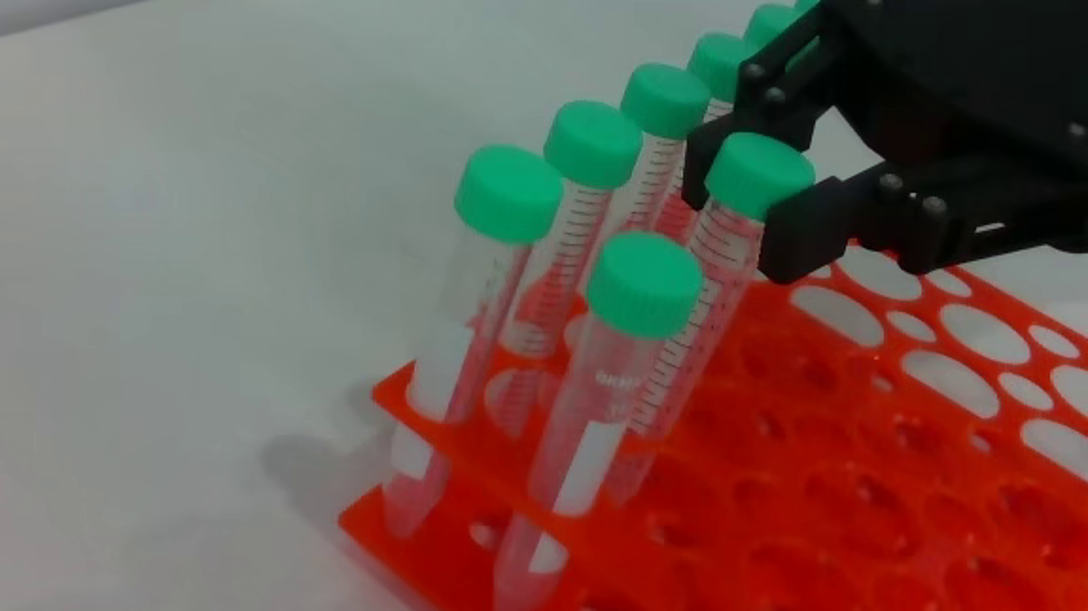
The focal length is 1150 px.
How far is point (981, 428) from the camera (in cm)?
32.1
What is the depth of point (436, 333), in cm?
25.1
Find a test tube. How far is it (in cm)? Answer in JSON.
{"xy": [509, 193], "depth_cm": 22.2}
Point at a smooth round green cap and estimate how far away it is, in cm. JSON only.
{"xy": [644, 284], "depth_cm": 20.9}
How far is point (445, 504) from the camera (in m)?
0.292
